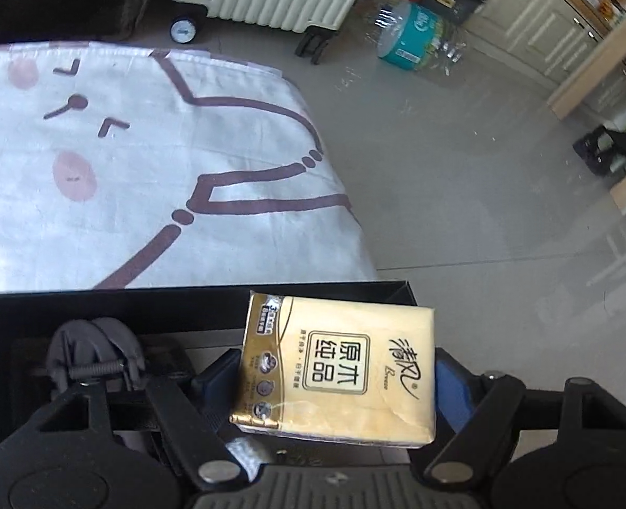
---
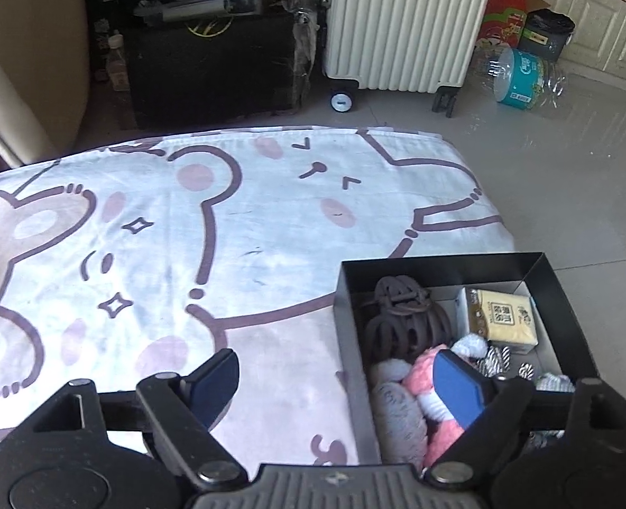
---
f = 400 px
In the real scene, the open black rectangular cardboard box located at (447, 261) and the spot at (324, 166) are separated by 219 mm, point to point.
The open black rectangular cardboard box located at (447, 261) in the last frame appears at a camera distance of 318 mm.
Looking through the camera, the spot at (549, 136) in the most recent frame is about 924 mm away.
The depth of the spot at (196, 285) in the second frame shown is 360 mm.
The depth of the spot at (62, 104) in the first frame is 247 mm.
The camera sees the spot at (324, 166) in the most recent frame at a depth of 477 mm.
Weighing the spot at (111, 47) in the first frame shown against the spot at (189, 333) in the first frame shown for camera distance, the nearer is the spot at (189, 333) in the first frame shown.
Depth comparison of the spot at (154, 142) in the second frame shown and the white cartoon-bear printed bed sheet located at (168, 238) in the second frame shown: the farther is the spot at (154, 142) in the second frame shown.
